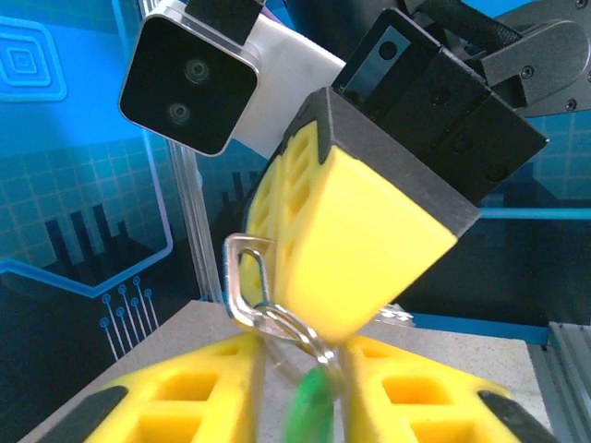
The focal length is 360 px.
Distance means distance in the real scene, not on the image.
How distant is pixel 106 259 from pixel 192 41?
64.2cm

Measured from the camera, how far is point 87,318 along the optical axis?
2.061 feet

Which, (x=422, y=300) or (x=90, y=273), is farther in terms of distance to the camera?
(x=422, y=300)

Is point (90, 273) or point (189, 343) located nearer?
point (90, 273)

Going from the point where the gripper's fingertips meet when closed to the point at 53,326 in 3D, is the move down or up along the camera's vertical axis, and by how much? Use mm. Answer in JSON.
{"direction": "down", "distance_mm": 136}

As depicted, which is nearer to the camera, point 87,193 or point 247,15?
point 247,15

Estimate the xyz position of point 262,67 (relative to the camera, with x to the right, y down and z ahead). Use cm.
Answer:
(-1.3, -5.9, 13.8)

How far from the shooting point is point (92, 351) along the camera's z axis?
63.9 cm

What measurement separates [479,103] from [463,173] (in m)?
0.022

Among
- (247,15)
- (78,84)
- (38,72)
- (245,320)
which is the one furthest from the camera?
(78,84)

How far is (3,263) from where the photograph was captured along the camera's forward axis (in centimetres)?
51.1

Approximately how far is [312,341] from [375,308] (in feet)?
0.047

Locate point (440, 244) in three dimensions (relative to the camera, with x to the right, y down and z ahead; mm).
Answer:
(29, 5, 72)

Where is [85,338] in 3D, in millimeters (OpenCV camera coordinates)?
(-369, 207, 626)

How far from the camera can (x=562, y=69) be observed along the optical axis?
159 mm

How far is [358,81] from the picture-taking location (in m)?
0.122

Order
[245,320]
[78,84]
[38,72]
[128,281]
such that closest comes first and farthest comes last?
[245,320], [38,72], [78,84], [128,281]

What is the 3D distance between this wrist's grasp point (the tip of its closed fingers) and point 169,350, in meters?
0.686

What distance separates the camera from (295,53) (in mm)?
134

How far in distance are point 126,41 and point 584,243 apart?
0.892 m

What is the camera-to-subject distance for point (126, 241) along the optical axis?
703mm

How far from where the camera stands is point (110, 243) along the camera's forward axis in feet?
2.201

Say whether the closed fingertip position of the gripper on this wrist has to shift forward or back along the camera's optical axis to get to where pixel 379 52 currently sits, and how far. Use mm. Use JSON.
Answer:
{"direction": "forward", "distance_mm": 24}

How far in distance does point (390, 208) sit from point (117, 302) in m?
0.731

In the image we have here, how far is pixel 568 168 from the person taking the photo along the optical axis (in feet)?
1.819

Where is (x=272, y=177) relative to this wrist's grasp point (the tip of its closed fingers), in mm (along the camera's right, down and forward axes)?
(-9, -49, 27)

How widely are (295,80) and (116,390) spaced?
119mm
